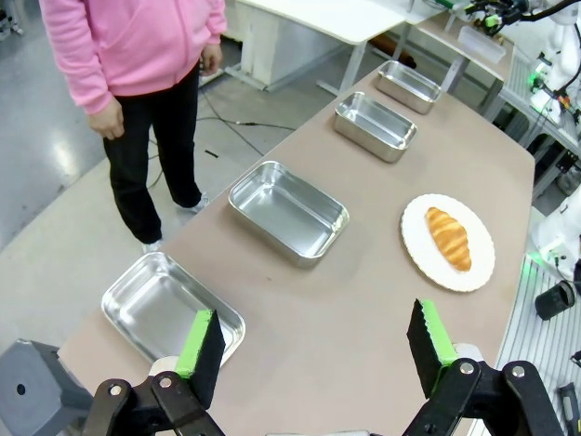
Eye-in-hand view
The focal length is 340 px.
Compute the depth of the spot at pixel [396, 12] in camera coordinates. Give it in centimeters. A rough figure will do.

Depth: 139 centimeters.

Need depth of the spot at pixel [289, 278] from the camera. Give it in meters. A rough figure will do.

Close to 0.53 meters.

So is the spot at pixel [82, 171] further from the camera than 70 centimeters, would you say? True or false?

True

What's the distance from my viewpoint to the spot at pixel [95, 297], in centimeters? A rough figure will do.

It's 130 centimeters away.

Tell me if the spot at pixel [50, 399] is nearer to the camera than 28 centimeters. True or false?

False

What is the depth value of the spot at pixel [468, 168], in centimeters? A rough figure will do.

78 centimeters, roughly.

